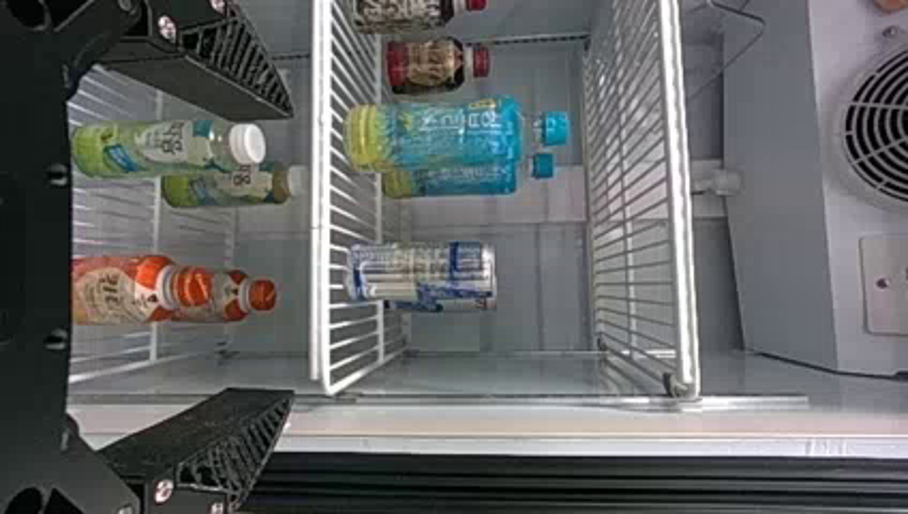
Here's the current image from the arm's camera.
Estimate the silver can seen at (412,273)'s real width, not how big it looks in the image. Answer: 6.2cm
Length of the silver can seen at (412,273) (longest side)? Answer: 13.7cm
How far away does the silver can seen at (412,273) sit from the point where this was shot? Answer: 41.4cm
